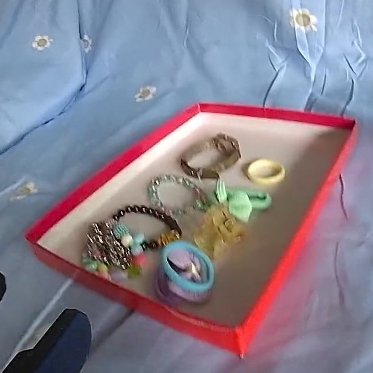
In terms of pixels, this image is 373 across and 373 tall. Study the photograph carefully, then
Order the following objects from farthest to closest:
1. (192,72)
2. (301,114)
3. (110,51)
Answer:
(110,51) > (192,72) > (301,114)

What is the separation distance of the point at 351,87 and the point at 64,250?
0.446 m

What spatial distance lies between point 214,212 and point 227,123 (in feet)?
0.711

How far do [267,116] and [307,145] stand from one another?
0.067 meters

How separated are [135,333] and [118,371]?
30mm

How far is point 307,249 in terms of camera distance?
242 mm

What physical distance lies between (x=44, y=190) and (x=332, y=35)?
1.618 feet

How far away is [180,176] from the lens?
0.371 metres

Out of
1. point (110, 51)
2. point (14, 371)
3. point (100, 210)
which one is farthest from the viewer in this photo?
point (110, 51)

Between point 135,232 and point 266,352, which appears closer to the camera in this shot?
point 266,352

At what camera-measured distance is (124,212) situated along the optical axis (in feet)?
1.083

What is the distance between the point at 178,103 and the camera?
60.8 centimetres

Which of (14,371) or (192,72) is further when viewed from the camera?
(192,72)

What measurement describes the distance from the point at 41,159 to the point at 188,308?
0.446 meters

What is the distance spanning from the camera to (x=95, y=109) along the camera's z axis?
721 millimetres

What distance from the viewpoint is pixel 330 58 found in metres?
0.504

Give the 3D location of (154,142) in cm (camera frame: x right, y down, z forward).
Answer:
(-3.7, -5.1, 41.2)

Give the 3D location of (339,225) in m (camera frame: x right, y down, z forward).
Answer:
(0.118, 0.030, 0.257)

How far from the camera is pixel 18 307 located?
10.63 inches

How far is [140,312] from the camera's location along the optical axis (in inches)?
8.88

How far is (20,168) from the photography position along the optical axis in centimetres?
56.6

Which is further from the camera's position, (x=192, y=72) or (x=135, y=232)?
(x=192, y=72)

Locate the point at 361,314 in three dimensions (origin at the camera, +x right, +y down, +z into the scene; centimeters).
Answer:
(10.0, 7.4, 17.9)
